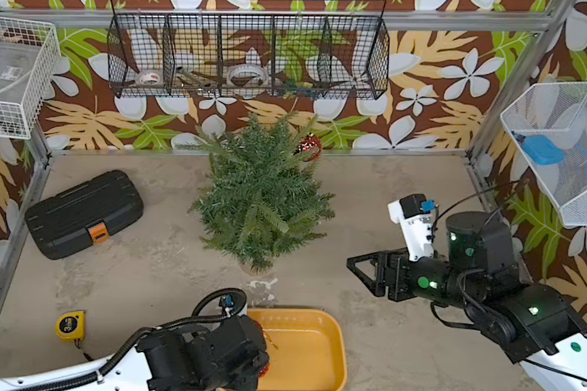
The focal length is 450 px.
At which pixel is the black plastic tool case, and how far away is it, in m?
(71, 219), 1.024 m
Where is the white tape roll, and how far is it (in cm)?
(248, 74), 100.2 cm
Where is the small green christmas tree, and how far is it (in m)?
(259, 199), 0.773 m
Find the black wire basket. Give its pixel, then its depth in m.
(168, 46), 0.981 m
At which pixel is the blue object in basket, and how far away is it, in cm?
(544, 150), 87.0 cm
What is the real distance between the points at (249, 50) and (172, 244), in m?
0.473
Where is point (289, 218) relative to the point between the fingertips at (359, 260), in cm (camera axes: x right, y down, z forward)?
-10.0, -6.4, 9.7
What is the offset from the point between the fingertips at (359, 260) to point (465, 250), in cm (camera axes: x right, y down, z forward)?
7.8, -3.7, -18.0
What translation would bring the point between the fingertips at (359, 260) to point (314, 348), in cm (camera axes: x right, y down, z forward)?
-4.2, 19.4, 16.7
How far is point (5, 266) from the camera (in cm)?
106.4
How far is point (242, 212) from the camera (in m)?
0.770
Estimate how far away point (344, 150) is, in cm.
127.8
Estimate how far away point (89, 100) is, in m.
1.136
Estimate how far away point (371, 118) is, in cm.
119.5
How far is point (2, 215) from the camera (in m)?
1.077
